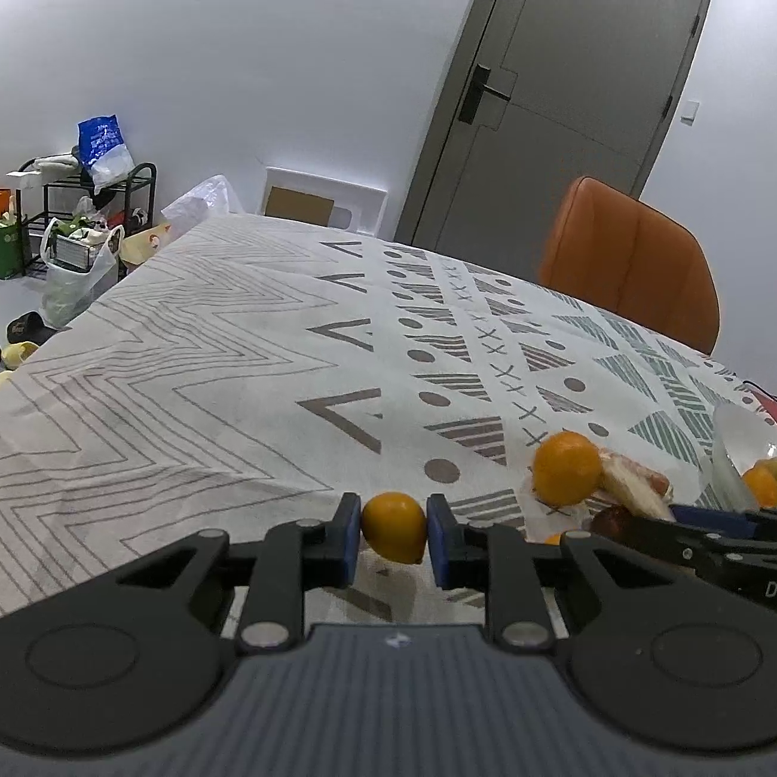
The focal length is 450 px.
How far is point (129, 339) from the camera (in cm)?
22.3
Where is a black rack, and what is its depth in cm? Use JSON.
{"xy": [97, 210], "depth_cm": 132.3}
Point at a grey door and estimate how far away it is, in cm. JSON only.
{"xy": [551, 120], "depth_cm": 135.5}
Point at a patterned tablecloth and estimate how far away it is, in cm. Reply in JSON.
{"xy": [222, 371], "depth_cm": 22.4}
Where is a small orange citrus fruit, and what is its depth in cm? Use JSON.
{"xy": [395, 526], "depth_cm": 13.0}
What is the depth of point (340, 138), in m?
1.414
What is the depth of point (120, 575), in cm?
6.8
